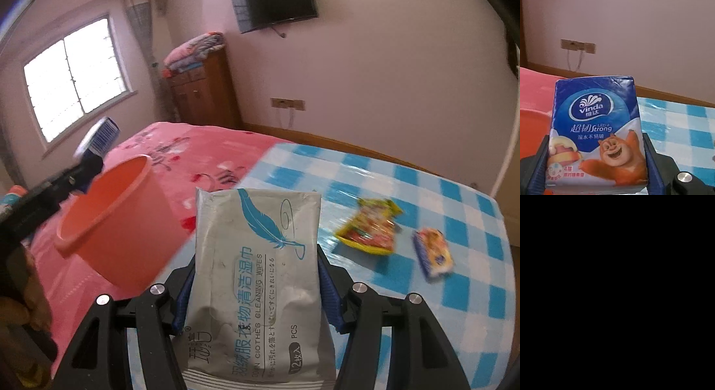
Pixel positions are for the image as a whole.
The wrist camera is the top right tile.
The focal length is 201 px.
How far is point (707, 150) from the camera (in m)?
0.36
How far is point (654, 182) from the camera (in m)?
0.08
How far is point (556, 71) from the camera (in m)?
1.98
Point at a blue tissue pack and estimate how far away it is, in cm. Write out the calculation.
Pixel: (595, 133)
Edge pixels: (549, 137), (642, 134)
Size in the image = √((642 - 549)² + (137 - 134)²) = 93 px
Real size ≈ 5.1 cm
Depth = focal length · real size / size in the image = 201 · 5.1 / 93 = 11.0 cm
